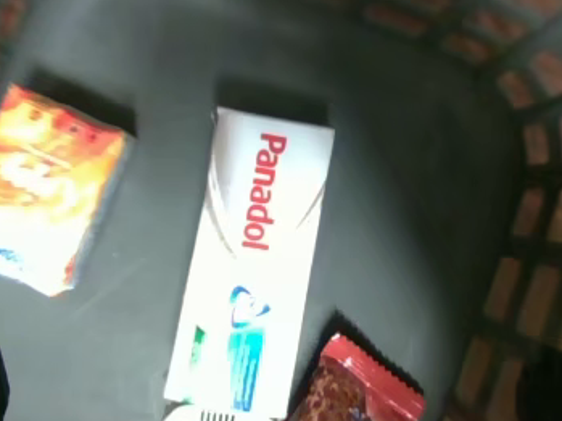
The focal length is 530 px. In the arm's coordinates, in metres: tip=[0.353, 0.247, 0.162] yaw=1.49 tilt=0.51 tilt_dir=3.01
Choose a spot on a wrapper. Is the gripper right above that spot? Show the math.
Wrapper: at (361, 407)
Where the gripper would land: (248, 284)
Offset right in the picture ≈ 0.048 m
Offset up in the picture ≈ -0.051 m
Picture right, in the arm's axes = (cos(yaw), sin(yaw)) = (cos(1.49), sin(1.49)) = (0.081, 0.997)
Picture up, in the arm's axes = (-sin(yaw), cos(yaw)) = (-0.997, 0.081)
Move = offset right × picture right + offset up × picture up = 0.048 × (0.081, 0.997) + (-0.051) × (-0.997, 0.081) = (0.055, 0.044) m
Target = tip + move = (0.353, 0.247) + (0.055, 0.044) = (0.408, 0.291) m
Length of the move = √(0.055² + 0.044²) = 0.070 m
Lined up (within 0.02 m)? 0.070 ≥ 0.02, so no
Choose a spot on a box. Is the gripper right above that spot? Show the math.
Box: at (235, 345)
Where the gripper would land: (248, 284)
Offset right in the picture ≈ -0.005 m
Offset up in the picture ≈ -0.026 m
Picture right, in the arm's axes = (cos(yaw), sin(yaw)) = (cos(1.49), sin(1.49)) = (0.081, 0.997)
Picture up, in the arm's axes = (-sin(yaw), cos(yaw)) = (-0.997, 0.081)
Move = offset right × picture right + offset up × picture up = -0.005 × (0.081, 0.997) + (-0.026) × (-0.997, 0.081) = (0.026, -0.007) m
Target = tip + move = (0.353, 0.247) + (0.026, -0.007) = (0.379, 0.240) m
Length of the move = √(0.026² + (-0.007)²) = 0.027 m
Lined up (within 0.02 m)? 0.027 ≥ 0.02, so no
